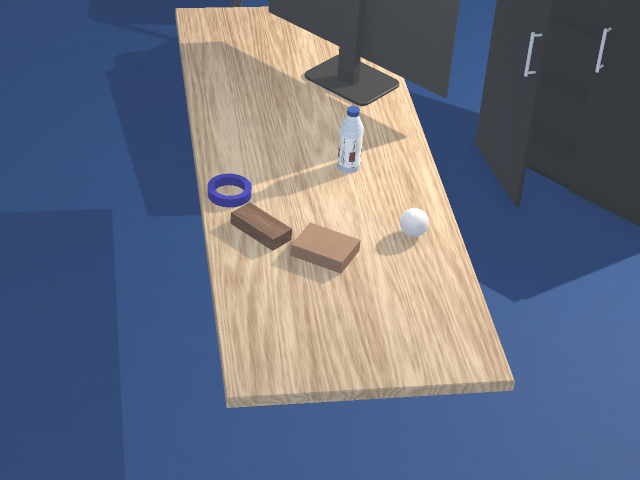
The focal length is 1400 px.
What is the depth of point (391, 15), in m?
3.57
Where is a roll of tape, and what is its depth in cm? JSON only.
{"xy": [225, 198], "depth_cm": 328.0}
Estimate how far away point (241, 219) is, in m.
3.21
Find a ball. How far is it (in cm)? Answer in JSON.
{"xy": [414, 222], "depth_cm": 319.9}
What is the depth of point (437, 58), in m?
3.53
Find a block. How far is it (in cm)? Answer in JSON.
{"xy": [261, 226], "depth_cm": 318.7}
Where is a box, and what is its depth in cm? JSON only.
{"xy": [325, 247], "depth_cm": 314.0}
